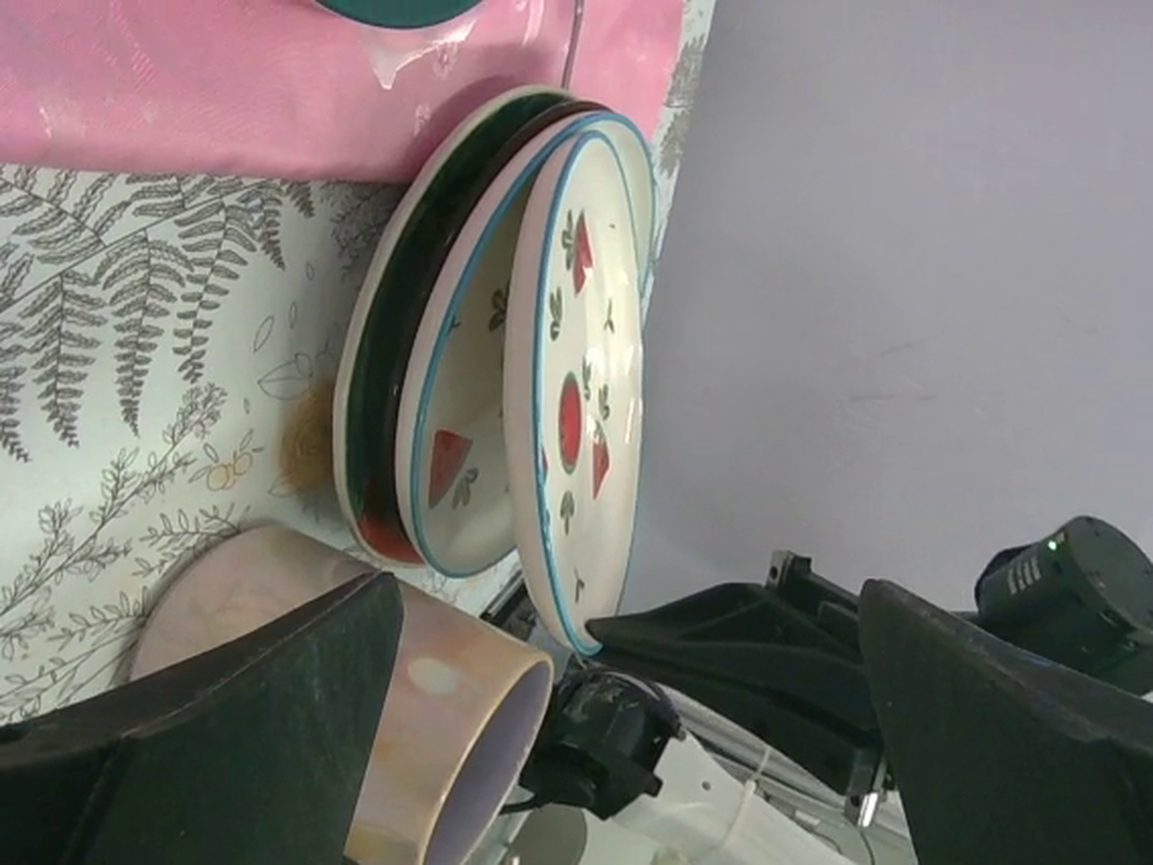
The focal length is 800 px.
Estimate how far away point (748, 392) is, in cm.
68.2
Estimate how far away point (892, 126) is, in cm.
53.8
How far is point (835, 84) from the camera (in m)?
0.537
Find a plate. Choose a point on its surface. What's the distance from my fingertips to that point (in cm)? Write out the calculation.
Where the fingertips would meet: at (626, 591), depth ~ 14.9 cm
Plate: at (575, 407), depth ~ 33.0 cm
Ahead = object depth - fingertip depth = 33.0 - 14.9 = 18.1 cm
Right of the fingertips ~ -2.3 cm
Down from the fingertips ~ -5.4 cm
Distance = sqrt(ahead**2 + right**2 + down**2) = sqrt(18.1**2 + (-2.3)**2 + (-5.4)**2) = 19.0 cm
